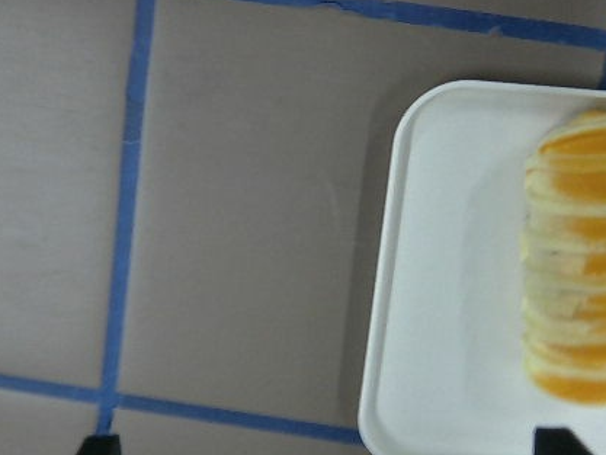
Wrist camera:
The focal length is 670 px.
What distance separates the surface at (119,86) from the camera? -> ~13.6 in
What is the true 3D distance from the surface at (317,403) to the surface at (180,44)? -> ~8.5 in
Are the camera and the surface at (199,339) separated by more than 6.7 in? True or false? -> True
What's the camera depth reading for the surface at (180,44)? -> ~13.4 in
Please tell me the depth of the surface at (387,146) as seen from the camera. -> ~13.9 in
